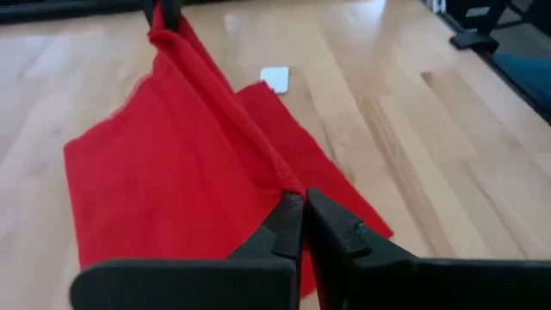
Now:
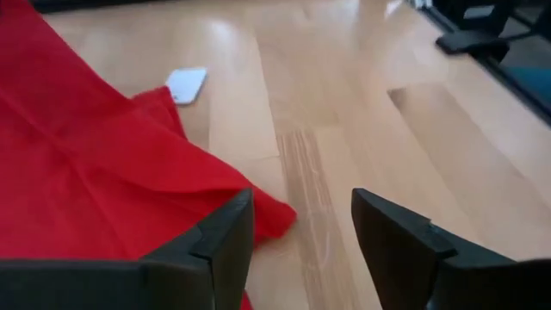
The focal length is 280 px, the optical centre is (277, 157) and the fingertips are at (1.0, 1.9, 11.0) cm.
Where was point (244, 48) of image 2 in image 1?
[315, 43]
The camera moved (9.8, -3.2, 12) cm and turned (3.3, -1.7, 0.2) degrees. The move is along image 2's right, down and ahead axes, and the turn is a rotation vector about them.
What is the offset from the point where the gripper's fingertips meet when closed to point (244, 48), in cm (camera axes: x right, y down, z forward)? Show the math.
Same point in image 1: (315, 43)
Lens distortion: small
Without the rotation = (315, 43) rotated by (-3.3, 1.7, -0.2) degrees = (322, 61)
Shift in x = 322 - 244 = 78 px
Pixels from centre = 322 - 277 = 45 px
Depth = (focal length * move right - pixels from centre * move ahead) / shift = (280 * 9.8 - 45 * 12) / 78 = (2744 - 540) / 78 = 2204 / 78 = 28.3 cm
Right of the camera = (x - centre x) * depth / focal length = (244 - 277) * 28.3 / 280 = -3.3 cm
Down from the camera = (y - centre y) * depth / focal length = (48 - 157) * 28.3 / 280 = -11.0 cm
From the fingertips = (right, down, depth) - fingertips = (-3.3, -11.0, 28.3) - (1.0, 1.9, 11.0) = (-4.3, -12.9, 17.3) cm
Would closing now pinch that exact spot? no
